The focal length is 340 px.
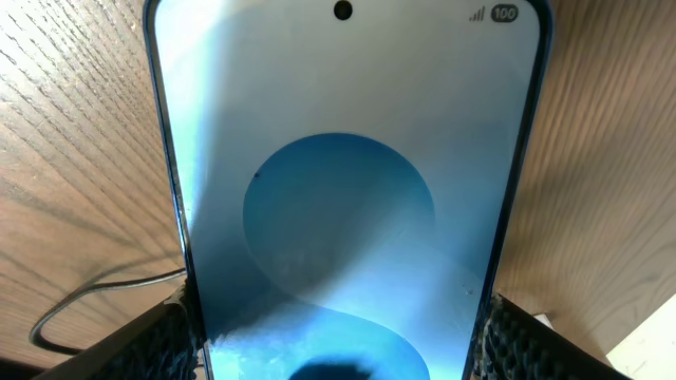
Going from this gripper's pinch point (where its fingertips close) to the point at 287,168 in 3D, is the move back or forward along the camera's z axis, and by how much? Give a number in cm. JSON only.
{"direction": "back", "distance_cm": 2.0}

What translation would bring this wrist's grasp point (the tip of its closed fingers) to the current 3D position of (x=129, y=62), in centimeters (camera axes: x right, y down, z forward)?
(-8.5, -8.5, 4.2)

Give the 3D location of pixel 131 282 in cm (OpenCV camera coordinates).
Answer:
(-15.3, 6.7, 24.8)

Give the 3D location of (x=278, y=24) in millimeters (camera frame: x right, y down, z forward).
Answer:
(-12, -31, 64)

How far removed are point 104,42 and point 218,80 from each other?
9.7 centimetres

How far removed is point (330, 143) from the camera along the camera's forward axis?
0.07m

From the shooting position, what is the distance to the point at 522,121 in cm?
6.8

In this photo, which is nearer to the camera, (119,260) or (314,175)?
(314,175)

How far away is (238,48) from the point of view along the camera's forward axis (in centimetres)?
6.6

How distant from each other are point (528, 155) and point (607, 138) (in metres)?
0.05

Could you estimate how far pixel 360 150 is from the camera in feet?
0.24

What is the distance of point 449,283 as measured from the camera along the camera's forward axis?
0.277 ft

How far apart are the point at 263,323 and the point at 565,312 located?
0.54 m

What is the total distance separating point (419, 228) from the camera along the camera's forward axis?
79 mm

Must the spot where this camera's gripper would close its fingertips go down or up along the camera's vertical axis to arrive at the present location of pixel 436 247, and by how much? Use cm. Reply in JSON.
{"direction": "up", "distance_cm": 2.0}

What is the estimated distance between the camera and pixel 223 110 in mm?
71

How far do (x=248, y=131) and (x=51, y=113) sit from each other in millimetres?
132

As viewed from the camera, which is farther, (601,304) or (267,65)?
(601,304)

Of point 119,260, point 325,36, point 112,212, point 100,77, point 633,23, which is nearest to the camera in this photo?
point 325,36

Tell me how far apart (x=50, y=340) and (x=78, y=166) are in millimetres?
218

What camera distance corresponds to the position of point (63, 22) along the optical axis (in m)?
0.12

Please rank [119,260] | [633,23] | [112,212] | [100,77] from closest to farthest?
[100,77] < [633,23] < [112,212] < [119,260]

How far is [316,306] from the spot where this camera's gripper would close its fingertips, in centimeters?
0.9

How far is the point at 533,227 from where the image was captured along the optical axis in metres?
0.29

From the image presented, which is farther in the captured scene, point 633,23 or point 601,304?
point 601,304

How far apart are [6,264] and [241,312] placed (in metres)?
0.22

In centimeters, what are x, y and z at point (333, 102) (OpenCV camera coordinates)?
(-0.2, -1.8, 6.9)
